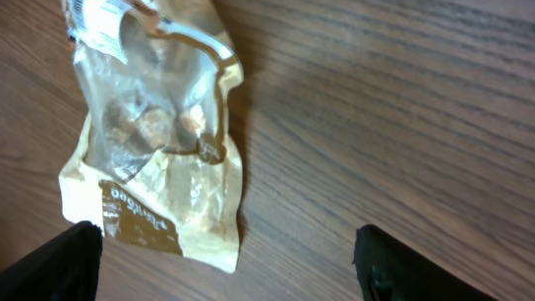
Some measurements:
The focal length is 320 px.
Which way should the wrist camera pan, right or left, to bring the bag near (151, 174) to the middle of the image?
Left
After a quarter turn to the right, which edge would the bag near (151, 174) be closer to, the bottom or top?
Top
